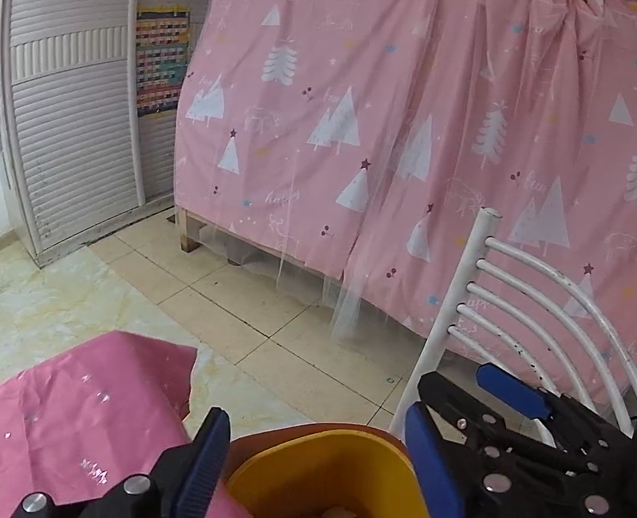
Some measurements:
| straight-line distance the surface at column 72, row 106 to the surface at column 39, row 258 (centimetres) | 84 |
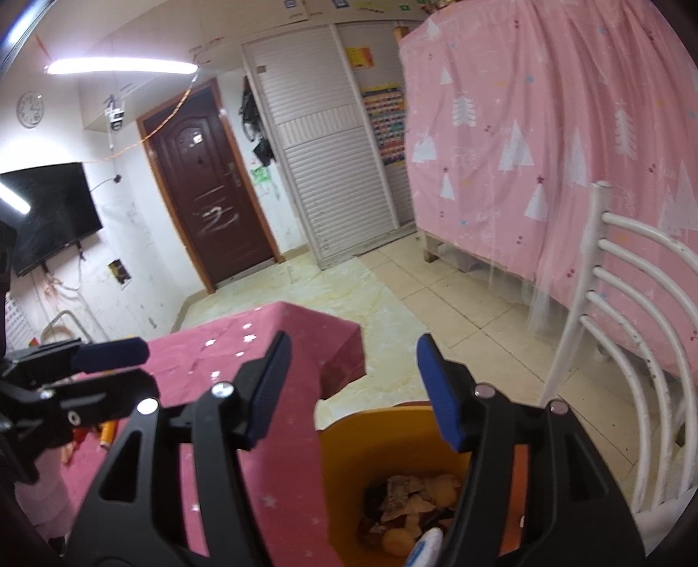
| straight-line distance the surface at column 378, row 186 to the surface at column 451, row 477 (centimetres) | 208 |
